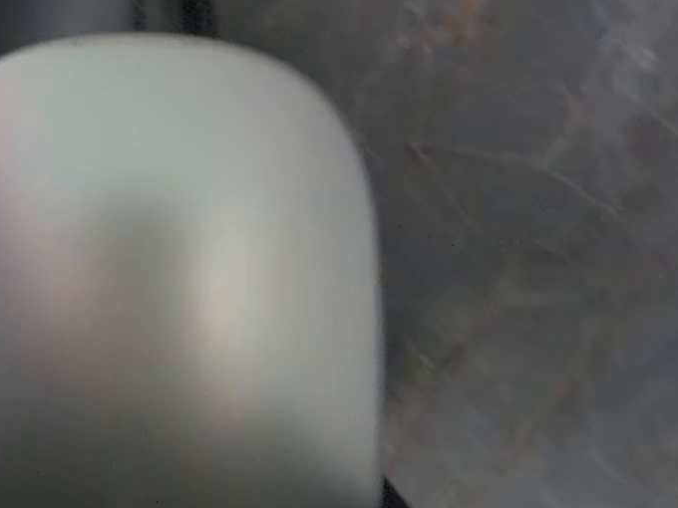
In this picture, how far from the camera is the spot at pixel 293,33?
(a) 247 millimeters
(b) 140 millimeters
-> (b) 140 millimeters
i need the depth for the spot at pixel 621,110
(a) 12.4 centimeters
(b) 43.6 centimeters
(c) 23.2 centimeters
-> (a) 12.4 centimeters
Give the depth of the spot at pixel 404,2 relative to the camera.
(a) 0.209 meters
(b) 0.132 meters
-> (b) 0.132 meters
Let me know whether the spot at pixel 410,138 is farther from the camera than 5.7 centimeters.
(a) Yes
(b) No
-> (a) Yes
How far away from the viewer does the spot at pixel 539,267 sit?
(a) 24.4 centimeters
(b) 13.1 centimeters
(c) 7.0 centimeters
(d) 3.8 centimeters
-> (b) 13.1 centimeters
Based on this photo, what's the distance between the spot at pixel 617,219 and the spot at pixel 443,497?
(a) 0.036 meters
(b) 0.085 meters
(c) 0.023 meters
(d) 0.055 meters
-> (d) 0.055 meters
